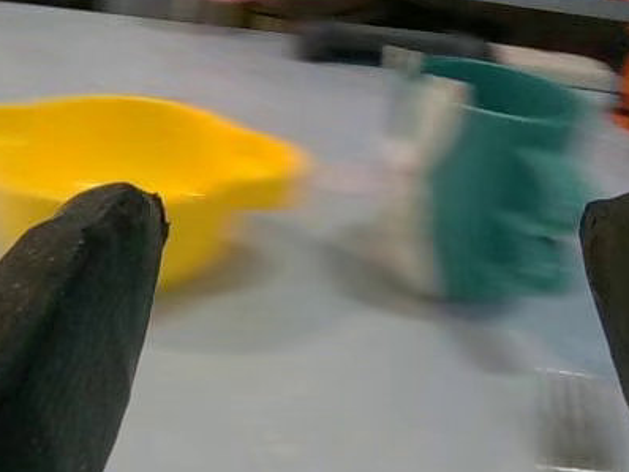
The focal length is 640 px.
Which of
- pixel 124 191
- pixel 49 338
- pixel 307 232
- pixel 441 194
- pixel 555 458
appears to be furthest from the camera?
pixel 307 232

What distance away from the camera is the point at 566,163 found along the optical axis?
227 millimetres

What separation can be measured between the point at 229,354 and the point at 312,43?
413mm

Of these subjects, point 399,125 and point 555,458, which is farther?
point 399,125

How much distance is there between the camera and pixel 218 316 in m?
0.254

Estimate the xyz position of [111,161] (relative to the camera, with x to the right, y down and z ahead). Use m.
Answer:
(-0.093, -0.034, 0.291)

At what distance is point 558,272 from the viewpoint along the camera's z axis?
0.222m

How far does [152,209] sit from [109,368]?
1.03 inches

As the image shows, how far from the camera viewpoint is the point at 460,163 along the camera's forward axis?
9.37 inches

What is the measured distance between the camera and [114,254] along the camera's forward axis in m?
0.080

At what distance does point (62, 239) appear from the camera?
0.244ft

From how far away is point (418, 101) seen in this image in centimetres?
24.1

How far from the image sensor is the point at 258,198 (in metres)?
0.245

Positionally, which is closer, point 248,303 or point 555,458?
point 555,458

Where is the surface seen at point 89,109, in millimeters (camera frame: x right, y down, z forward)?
(-101, -57, 285)

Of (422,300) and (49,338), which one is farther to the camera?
(422,300)

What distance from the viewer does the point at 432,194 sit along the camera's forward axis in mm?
249

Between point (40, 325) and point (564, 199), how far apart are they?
19.5 centimetres

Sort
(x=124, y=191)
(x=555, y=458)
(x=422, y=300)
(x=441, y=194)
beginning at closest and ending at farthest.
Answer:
(x=124, y=191) → (x=555, y=458) → (x=441, y=194) → (x=422, y=300)

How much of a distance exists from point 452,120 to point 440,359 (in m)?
0.091

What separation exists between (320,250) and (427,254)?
0.201ft

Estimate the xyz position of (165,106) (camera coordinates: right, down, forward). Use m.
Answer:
(-0.070, -0.060, 0.294)

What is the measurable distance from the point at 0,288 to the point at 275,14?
0.698 m
